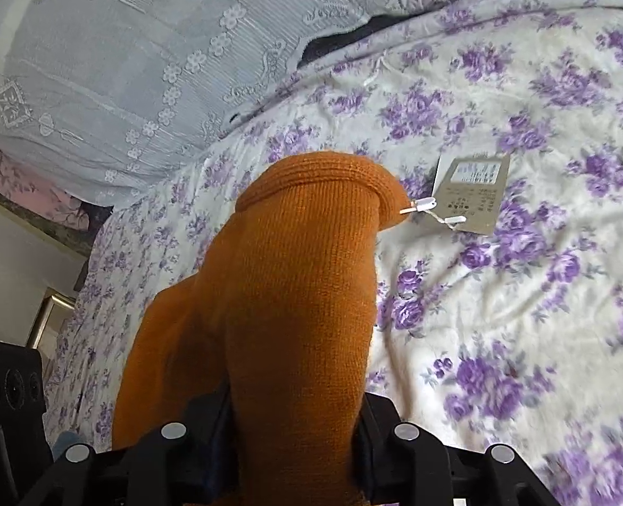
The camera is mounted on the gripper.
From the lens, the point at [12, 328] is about 104.2cm away.
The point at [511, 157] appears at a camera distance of 20.0cm.
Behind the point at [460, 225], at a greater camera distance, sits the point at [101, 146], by 48.6cm.
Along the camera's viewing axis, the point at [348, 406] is 8.1cm out.
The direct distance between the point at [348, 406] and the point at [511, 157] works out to 21.3cm.
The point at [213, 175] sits 48.9cm from the camera.
